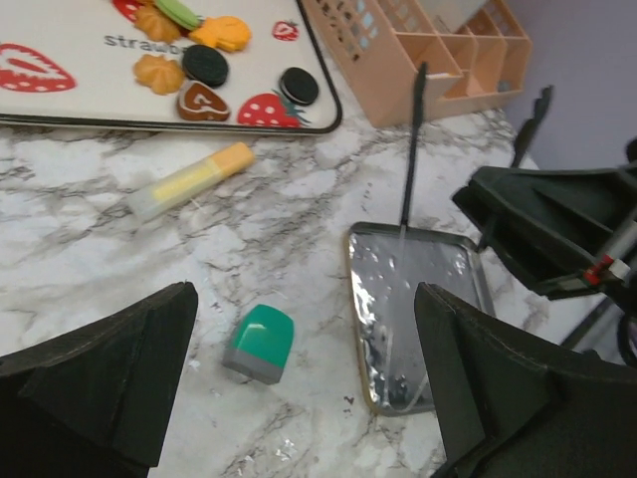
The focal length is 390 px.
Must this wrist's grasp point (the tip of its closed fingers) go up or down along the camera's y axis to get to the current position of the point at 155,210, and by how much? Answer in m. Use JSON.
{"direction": "up", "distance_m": 0.045}

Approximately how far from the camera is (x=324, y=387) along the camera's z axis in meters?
0.324

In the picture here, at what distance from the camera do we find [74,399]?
0.252 feet

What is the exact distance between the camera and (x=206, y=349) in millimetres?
292

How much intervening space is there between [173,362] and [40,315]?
0.599 ft

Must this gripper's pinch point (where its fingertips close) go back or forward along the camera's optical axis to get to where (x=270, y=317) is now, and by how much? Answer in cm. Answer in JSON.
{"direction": "forward", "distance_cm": 15.4}

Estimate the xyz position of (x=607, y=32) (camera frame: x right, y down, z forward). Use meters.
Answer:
(0.405, -0.300, 0.548)

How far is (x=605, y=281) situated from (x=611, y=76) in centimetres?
51.1

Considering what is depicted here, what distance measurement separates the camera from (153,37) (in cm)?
37.2

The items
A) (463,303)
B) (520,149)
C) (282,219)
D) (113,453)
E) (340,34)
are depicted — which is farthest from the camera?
(340,34)

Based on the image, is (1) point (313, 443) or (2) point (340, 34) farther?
(2) point (340, 34)

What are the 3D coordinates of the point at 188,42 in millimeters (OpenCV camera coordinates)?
(-136, -205, 394)

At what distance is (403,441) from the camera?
1.110 feet

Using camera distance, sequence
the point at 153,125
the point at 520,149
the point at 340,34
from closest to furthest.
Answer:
the point at 520,149 → the point at 153,125 → the point at 340,34

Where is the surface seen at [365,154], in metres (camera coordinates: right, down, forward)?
(0.051, -0.104, 0.458)

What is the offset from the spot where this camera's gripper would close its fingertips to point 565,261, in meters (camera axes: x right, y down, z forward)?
(0.142, -0.009, 0.065)

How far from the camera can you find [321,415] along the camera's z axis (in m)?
0.314

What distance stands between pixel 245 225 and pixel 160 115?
4.89 inches

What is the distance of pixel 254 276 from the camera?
1.092ft

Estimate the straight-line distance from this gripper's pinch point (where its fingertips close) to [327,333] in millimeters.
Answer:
205

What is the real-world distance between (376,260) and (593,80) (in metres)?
0.470

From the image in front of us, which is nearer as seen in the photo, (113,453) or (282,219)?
(113,453)

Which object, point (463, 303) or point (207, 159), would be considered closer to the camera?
point (463, 303)

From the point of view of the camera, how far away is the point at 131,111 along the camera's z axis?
334 mm

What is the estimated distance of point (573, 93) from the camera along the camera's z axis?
59.9 cm

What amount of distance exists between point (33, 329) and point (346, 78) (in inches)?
16.52

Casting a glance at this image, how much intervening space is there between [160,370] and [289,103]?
36.5 cm
